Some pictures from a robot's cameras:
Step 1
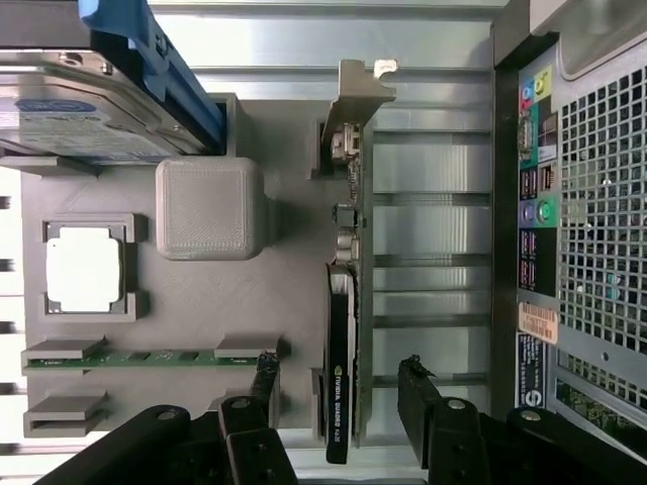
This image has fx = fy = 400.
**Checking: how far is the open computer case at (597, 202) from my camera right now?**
17.7 centimeters

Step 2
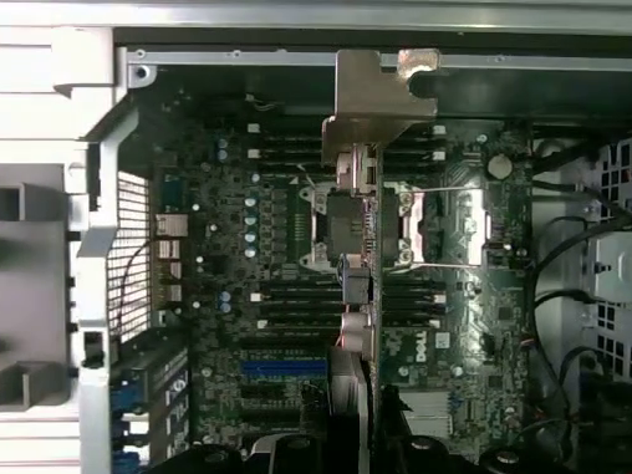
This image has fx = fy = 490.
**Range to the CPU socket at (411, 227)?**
39.7 centimeters

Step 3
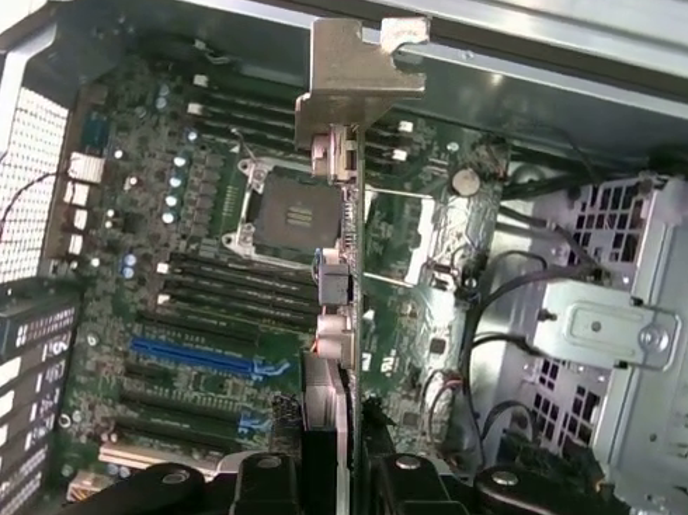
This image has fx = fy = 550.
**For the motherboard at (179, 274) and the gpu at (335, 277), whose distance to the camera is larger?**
the motherboard

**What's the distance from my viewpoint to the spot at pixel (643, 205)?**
35.2 centimeters

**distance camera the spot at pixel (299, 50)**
30.2 centimeters

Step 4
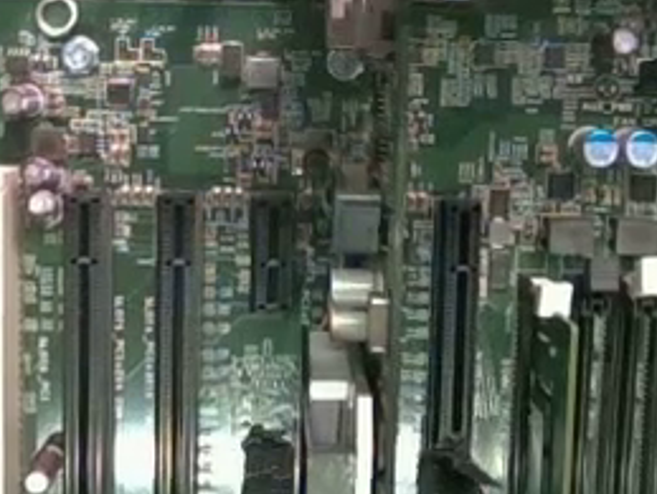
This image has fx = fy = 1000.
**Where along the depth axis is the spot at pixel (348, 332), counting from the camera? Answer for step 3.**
14.9 centimeters

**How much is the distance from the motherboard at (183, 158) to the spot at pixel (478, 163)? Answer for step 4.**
6.6 centimeters

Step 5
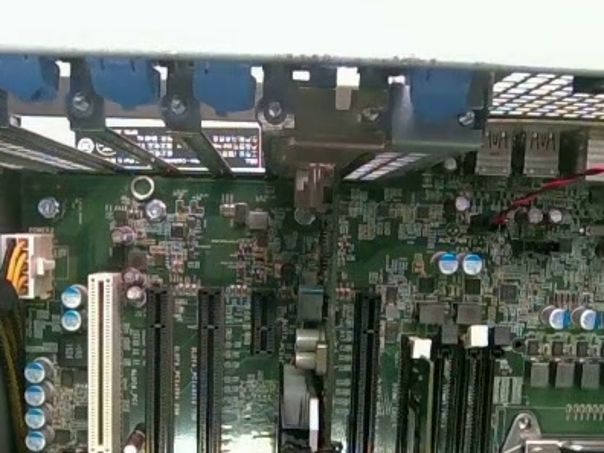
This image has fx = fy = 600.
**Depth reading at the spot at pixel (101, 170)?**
22.2 centimeters

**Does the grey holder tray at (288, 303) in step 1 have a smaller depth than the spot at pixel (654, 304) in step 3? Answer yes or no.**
yes

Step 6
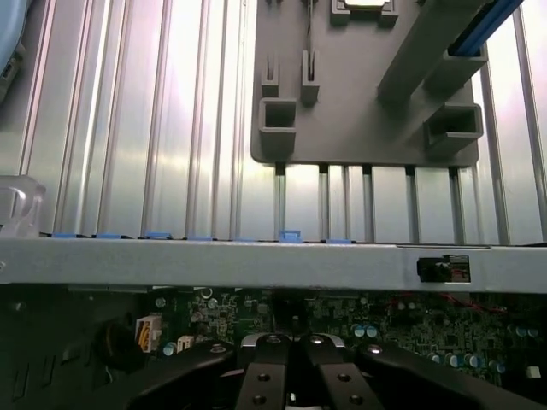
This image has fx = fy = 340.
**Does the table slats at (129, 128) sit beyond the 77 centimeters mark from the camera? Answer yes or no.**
no

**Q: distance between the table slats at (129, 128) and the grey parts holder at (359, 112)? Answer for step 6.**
21.5 centimeters

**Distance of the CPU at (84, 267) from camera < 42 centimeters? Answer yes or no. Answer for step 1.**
yes

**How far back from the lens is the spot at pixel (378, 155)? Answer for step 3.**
40.2 centimeters

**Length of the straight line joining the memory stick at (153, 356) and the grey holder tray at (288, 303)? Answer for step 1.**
8.7 centimeters

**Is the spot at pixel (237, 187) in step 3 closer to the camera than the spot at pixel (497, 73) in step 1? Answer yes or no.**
no

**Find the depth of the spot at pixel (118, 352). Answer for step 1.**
24.2 centimeters

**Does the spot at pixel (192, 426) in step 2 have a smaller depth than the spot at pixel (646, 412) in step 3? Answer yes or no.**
no

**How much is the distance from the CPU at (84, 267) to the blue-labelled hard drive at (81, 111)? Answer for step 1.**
12.3 centimeters

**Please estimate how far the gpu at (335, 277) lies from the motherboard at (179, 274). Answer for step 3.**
26.8 centimeters

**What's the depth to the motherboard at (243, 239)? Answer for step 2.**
40.6 centimeters

